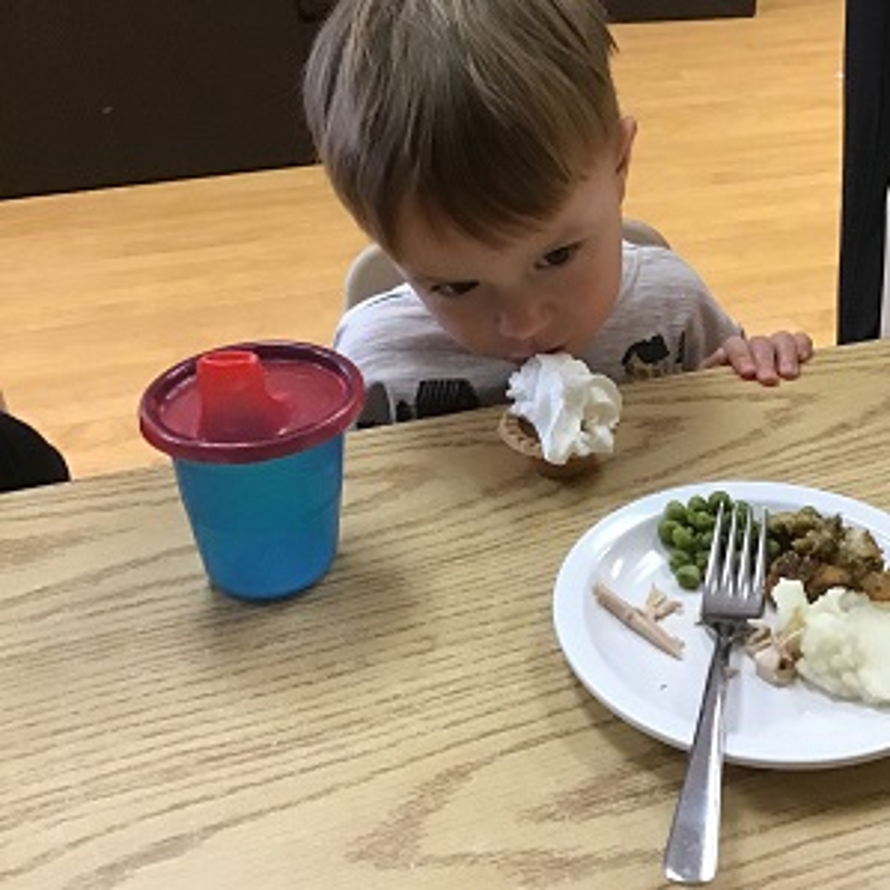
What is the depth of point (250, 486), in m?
0.680
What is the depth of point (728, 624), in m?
0.634
